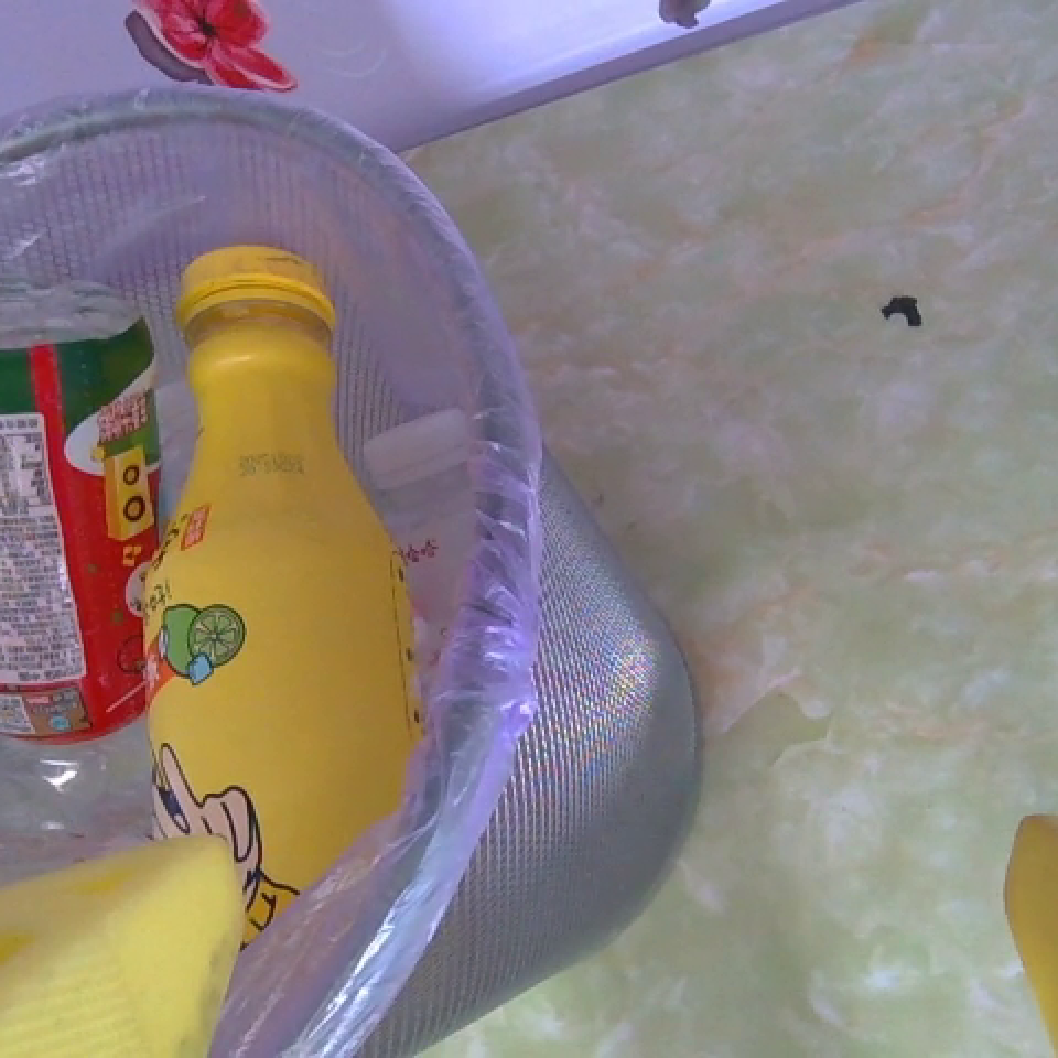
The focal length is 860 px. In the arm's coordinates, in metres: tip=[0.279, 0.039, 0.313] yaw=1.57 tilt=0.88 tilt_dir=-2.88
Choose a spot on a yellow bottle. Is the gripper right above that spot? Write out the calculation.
Yellow bottle: pixel (278, 618)
Spot straight below the gripper: (844, 889)
Gap right in the image ≈ -0.102 m
Gap up in the image ≈ 0.059 m
Image right, in the arm's axes = (cos(yaw), sin(yaw)) = (cos(1.57), sin(1.57)) = (0.001, 1.000)
Image up, in the arm's axes = (-sin(yaw), cos(yaw)) = (-1.000, 0.001)
Move = gap right × image right + gap up × image up = -0.102 × (0.001, 1.000) + 0.059 × (-1.000, 0.001) = (-0.059, -0.102) m
Target = tip + move = (0.279, 0.039) + (-0.059, -0.102) = (0.220, -0.063) m
Length of the move = √((-0.059)² + (-0.102)²) = 0.118 m
Lined up (within 0.02 m)? 0.118 ≥ 0.02, so no
